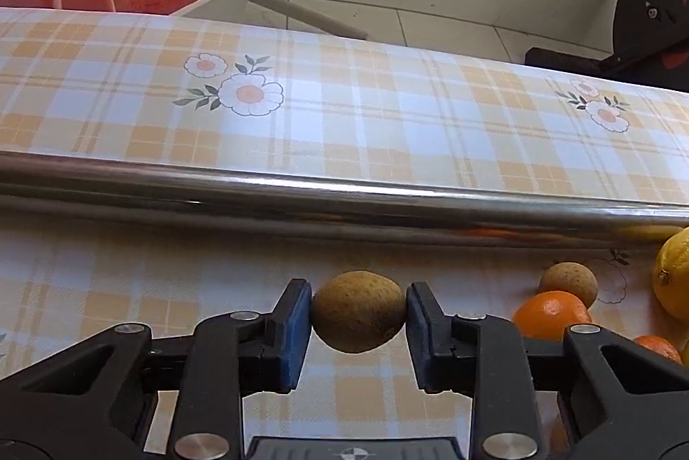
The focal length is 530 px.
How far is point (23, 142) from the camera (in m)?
0.24
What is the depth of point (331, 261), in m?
0.24
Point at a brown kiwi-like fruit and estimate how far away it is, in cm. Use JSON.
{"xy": [359, 307], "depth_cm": 12.9}
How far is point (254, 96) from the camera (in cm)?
30.6
